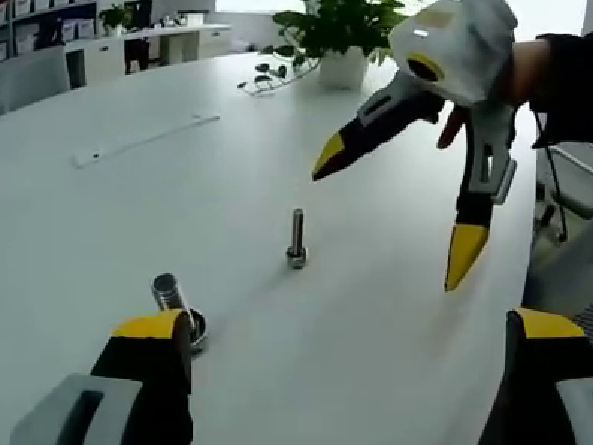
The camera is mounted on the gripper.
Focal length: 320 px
**How far does the camera sit from the potted plant at (344, 30)?
A: 27.9 in B: 128.7 in C: 59.9 in D: 276.4 in**
A

**How much more depth does the surface at (203, 66) have than the surface at (241, 324)?
A: 45.6 in B: 19.3 in C: 29.7 in**
C

**Okay, the surface at (441, 126) versus the surface at (130, 159): which one's closer to the camera?
A: the surface at (441, 126) B: the surface at (130, 159)**
B

